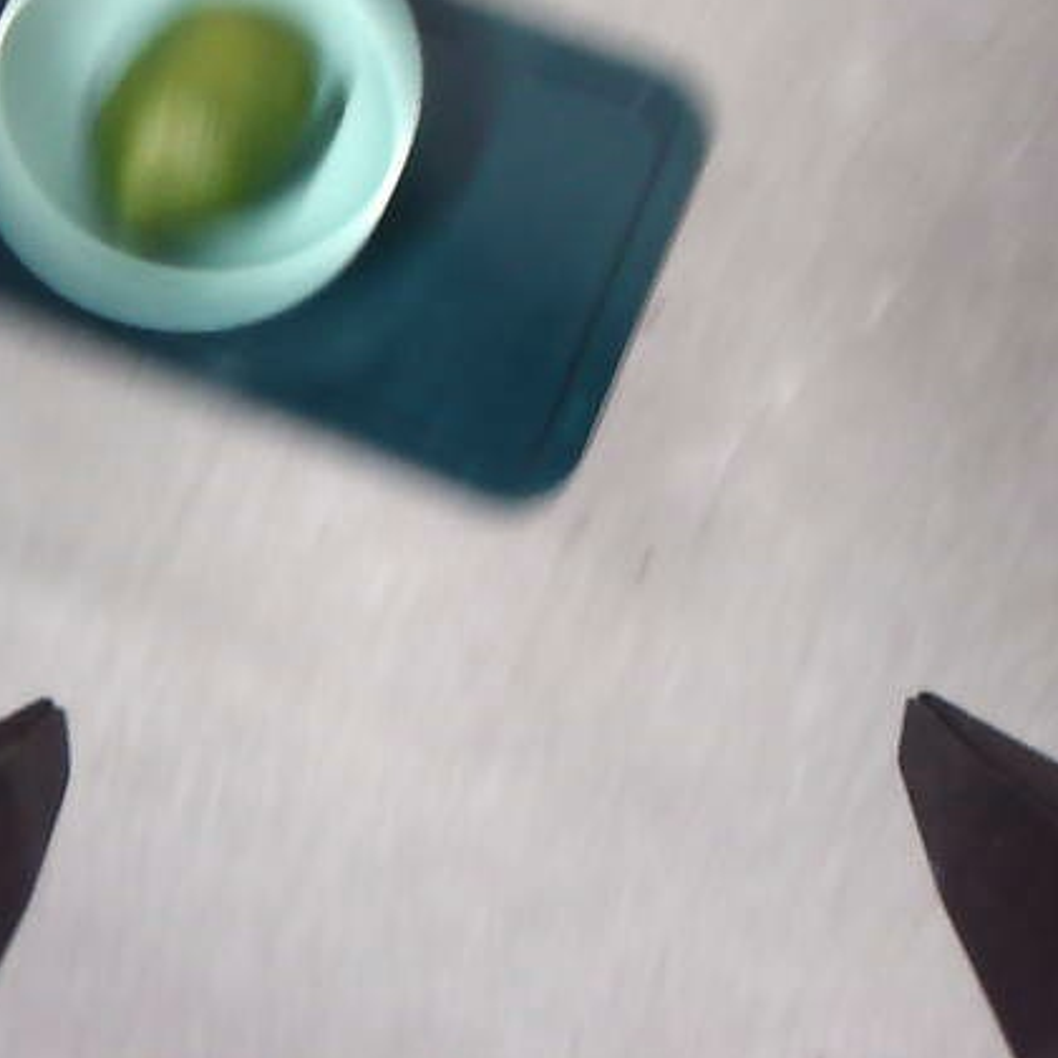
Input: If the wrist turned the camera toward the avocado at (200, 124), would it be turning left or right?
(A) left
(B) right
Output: (A)
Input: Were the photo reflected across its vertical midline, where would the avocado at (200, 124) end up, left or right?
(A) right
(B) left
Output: (A)
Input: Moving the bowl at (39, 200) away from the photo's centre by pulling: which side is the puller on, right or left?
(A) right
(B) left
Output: (B)
